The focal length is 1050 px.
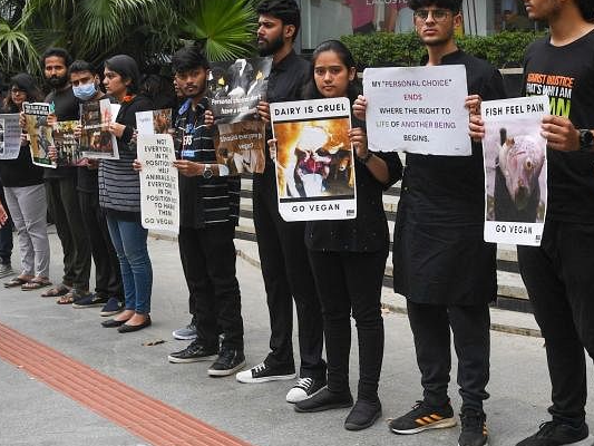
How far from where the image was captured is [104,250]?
343 inches

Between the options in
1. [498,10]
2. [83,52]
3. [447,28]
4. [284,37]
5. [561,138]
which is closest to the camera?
[561,138]

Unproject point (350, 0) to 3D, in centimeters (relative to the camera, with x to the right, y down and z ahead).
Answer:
(107, -446, 2120)

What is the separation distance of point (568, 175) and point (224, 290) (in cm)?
293

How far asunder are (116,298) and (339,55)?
3.96m

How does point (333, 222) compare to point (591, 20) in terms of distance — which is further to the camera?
point (333, 222)

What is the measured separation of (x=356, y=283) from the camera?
5478 mm

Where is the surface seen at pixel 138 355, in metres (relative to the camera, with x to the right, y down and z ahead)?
(-1.10, 0.92, 7.23)

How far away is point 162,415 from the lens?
582 centimetres

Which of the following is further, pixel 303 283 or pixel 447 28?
pixel 303 283

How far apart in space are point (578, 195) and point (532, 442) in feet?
4.11

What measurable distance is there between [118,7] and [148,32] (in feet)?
3.65

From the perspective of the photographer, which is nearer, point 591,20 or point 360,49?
point 591,20

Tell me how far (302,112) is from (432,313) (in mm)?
1217

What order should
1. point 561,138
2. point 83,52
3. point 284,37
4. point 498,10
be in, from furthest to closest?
point 498,10 > point 83,52 > point 284,37 > point 561,138

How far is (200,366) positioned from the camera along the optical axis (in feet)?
22.5

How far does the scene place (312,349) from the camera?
594cm

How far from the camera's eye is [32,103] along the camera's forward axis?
9.30 m

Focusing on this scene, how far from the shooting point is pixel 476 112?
4547mm

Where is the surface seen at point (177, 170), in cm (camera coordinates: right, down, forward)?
(-77, -34, 679)

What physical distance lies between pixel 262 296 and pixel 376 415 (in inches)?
156

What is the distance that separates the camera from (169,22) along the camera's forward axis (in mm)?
13662

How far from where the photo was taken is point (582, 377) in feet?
15.8
